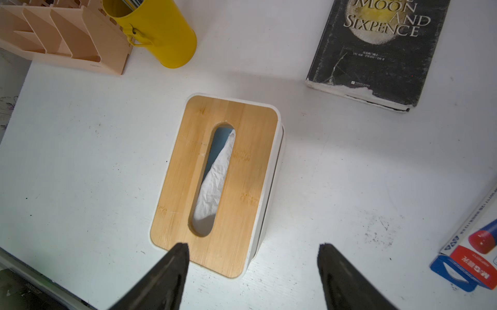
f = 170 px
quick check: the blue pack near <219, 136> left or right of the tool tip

left

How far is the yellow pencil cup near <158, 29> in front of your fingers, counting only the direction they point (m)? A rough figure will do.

about 0.26 m

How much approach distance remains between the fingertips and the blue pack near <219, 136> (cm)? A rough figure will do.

about 13 cm

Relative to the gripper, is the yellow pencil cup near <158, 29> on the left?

yes

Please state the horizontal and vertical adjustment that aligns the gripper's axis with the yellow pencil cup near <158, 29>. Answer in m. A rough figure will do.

left 0.15 m; up 0.13 m

